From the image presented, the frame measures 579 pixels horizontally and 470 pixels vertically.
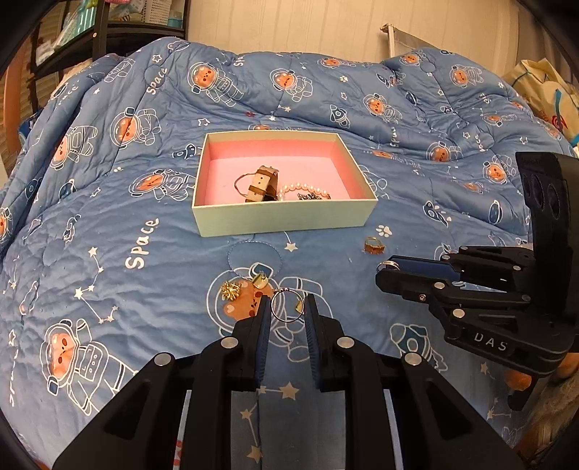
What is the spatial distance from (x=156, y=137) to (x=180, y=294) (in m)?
0.335

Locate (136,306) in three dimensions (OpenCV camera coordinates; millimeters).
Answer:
(-134, 55, 155)

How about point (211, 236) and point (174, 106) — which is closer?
point (211, 236)

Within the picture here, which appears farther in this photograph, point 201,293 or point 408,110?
point 408,110

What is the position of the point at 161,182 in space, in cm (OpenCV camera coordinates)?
(-18.8, -9.0, 28.0)

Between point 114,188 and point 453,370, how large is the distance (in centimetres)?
48.9

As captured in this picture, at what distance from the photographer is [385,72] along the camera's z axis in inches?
21.13

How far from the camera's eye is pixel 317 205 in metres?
0.223

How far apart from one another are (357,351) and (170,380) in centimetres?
6.8

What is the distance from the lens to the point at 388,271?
0.141m

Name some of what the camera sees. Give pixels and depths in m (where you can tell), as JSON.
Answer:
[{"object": "tan-strapped watch", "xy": [261, 182], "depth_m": 0.216}, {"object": "orange stone", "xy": [374, 246], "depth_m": 0.236}, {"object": "dark shelf", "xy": [111, 32]}, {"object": "gold snowflake earring", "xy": [230, 290], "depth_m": 0.185}, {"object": "pale green box", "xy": [282, 218], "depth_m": 0.230}, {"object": "thin silver ring", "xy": [285, 306]}]

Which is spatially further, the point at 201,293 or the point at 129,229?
the point at 129,229

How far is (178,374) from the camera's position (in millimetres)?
64

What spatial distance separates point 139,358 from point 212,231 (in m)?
0.146

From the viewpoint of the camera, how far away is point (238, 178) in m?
0.291

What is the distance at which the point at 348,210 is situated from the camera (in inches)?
9.34

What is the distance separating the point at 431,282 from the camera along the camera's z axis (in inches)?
4.68

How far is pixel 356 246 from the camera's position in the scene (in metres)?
0.240
